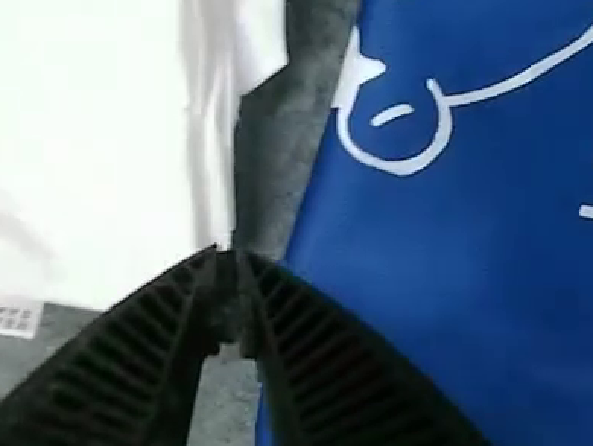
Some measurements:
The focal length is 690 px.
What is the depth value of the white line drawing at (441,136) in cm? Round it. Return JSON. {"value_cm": 17}
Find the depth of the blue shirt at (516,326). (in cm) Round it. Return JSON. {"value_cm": 20}
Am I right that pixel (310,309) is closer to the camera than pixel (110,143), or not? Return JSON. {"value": true}
